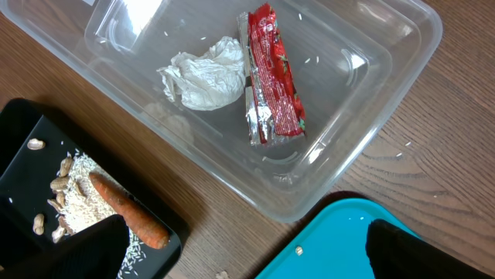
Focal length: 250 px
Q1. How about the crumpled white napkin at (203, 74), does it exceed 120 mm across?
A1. Nope.

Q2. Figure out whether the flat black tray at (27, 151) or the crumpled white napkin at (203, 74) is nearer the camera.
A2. Out of the crumpled white napkin at (203, 74) and the flat black tray at (27, 151), closest to the camera is the crumpled white napkin.

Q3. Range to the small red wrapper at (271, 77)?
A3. Looking through the camera, the small red wrapper at (271, 77) is about 23.8 cm away.

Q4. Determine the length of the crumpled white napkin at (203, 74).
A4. The physical length of the crumpled white napkin at (203, 74) comes to roughly 8.7 cm.

